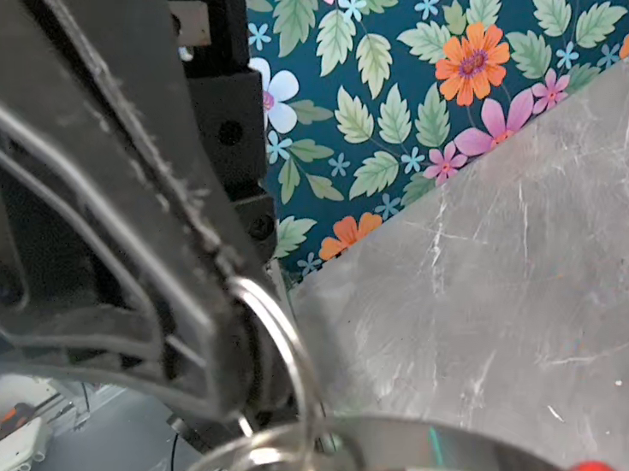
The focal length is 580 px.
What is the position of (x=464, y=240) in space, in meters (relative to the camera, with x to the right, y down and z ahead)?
(0.167, 0.006, 0.608)

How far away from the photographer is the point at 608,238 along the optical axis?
495mm

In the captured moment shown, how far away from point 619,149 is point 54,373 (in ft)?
2.000

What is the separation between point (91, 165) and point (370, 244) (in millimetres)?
626

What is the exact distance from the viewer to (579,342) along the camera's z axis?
0.436 metres

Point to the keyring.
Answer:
[456,446]

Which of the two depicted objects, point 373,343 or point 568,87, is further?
point 568,87

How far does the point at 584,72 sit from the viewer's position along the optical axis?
30.54 inches

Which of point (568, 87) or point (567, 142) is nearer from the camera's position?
point (567, 142)

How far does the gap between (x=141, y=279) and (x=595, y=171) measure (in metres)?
0.591

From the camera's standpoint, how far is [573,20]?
0.744m

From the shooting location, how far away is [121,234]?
76 mm

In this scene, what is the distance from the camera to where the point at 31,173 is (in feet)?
0.282

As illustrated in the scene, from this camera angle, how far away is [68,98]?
0.296 ft

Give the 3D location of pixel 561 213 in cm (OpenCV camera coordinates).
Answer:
(25.2, -2.0, 55.4)

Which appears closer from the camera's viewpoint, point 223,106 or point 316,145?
point 223,106

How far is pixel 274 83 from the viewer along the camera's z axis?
2.346ft

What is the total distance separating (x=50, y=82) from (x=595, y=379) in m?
0.421
